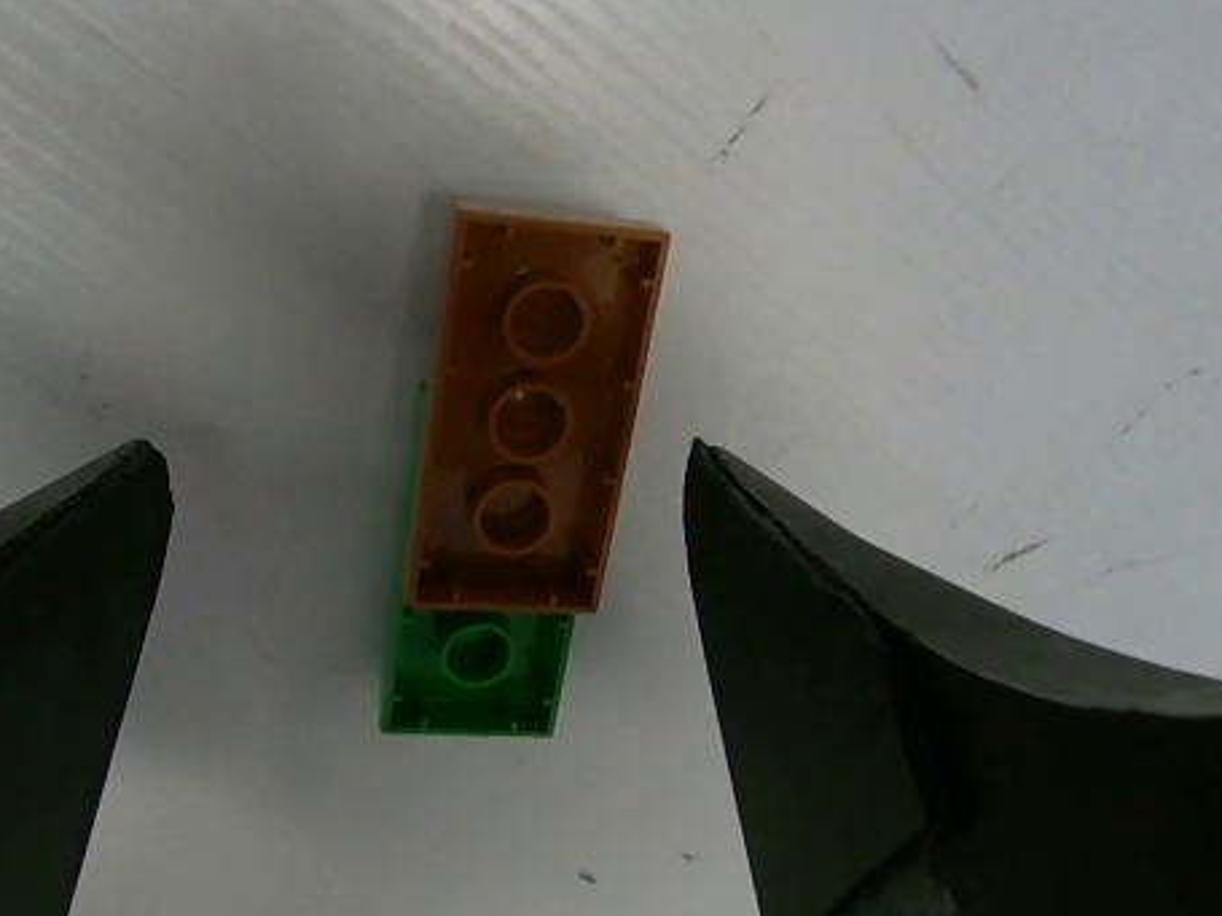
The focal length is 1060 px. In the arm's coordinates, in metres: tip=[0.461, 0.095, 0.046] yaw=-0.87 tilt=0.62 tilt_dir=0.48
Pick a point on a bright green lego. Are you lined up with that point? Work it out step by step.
Bright green lego: at (463, 672)
Going straight down, the gripper lands at: (412, 431)
Error right in the picture ≈ 0.010 m
Error up in the picture ≈ -0.049 m
Picture right, in the arm's axes = (cos(yaw), sin(yaw)) = (cos(-0.87), sin(-0.87)) = (0.645, -0.764)
Picture up, in the arm's axes = (-sin(yaw), cos(yaw)) = (0.764, 0.645)
Move = error right × picture right + error up × picture up = 0.010 × (0.645, -0.764) + (-0.049) × (0.764, 0.645) = (-0.031, -0.039) m
Goal = tip + move = (0.461, 0.095) + (-0.031, -0.039) = (0.430, 0.056) m
Distance to move = √((-0.031)² + (-0.039)²) = 0.050 m
Lined up (within 0.02 m)? 0.050 ≥ 0.02, so no
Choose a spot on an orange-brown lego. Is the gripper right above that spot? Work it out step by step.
Orange-brown lego: at (554, 296)
Going straight down, the gripper lands at: (412, 431)
Error right in the picture ≈ 0.021 m
Error up in the picture ≈ 0.022 m
Picture right, in the arm's axes = (cos(yaw), sin(yaw)) = (cos(-0.87), sin(-0.87)) = (0.645, -0.764)
Picture up, in the arm's axes = (-sin(yaw), cos(yaw)) = (0.764, 0.645)
Move = error right × picture right + error up × picture up = 0.021 × (0.645, -0.764) + 0.022 × (0.764, 0.645) = (0.030, -0.002) m
Goal = tip + move = (0.461, 0.095) + (0.030, -0.002) = (0.491, 0.093) m
Distance to move = √(0.030² + (-0.002)²) = 0.030 m
Lined up (within 0.02 m)? 0.030 ≥ 0.02, so no
